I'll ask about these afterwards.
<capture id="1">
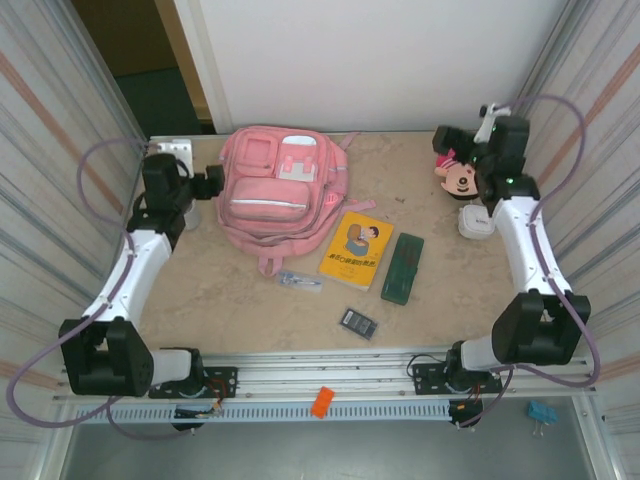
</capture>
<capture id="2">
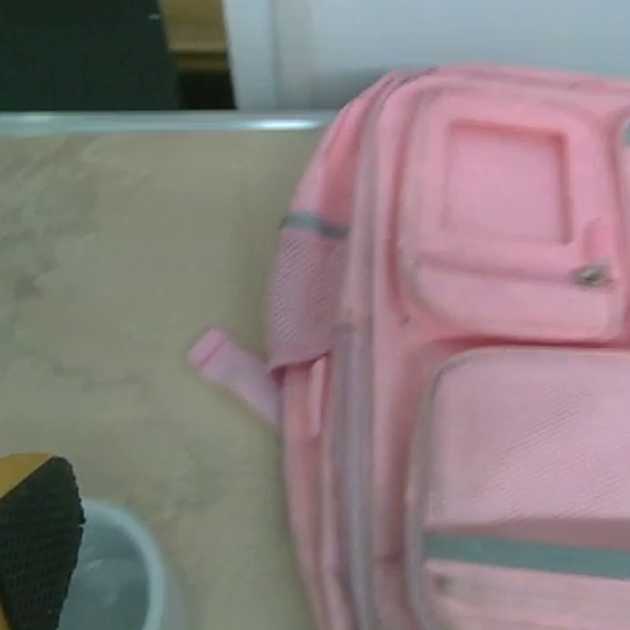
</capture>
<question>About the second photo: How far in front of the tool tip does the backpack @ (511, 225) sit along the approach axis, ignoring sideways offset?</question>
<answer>I'd say 26.0 centimetres.</answer>
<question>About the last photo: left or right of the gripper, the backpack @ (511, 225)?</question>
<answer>Right, I think.</answer>
